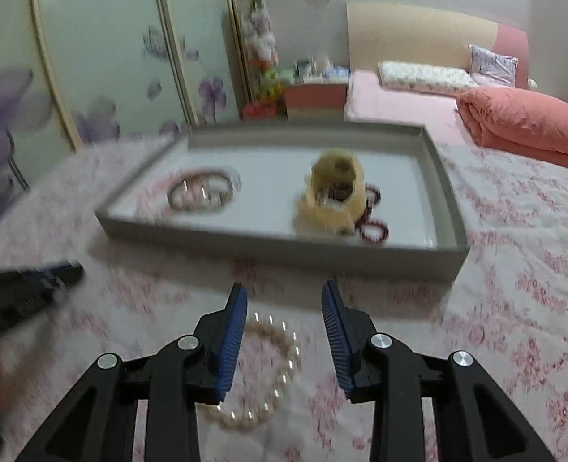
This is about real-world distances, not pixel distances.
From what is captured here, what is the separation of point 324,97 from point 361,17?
0.693m

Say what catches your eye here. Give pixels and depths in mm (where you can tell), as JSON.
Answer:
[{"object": "tray", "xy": [286, 247], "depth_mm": 180}, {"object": "nightstand", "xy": [312, 102], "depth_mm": 1751}, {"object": "coral quilt", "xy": [532, 131]}]

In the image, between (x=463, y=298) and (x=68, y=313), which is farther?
(x=68, y=313)

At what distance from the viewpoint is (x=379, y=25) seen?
1.458m

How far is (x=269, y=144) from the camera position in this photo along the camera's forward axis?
343 millimetres

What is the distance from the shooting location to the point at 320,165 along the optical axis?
0.244m

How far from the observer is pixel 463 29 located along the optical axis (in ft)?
4.087

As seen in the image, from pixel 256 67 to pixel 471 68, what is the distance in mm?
1614

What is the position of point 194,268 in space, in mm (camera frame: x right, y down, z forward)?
(-71, 30, 210)

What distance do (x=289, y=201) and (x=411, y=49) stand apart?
1980 millimetres

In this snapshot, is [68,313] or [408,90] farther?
[408,90]

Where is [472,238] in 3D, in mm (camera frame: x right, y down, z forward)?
(158, 8, 193)

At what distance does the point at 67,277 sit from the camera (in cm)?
18.7

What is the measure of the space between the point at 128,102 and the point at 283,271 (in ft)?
4.201

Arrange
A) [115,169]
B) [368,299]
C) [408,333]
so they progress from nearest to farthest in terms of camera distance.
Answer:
[408,333] < [368,299] < [115,169]

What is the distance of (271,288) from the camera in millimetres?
189

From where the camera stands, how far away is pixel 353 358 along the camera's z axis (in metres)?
0.074

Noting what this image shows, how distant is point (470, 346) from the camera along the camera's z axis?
0.432 ft
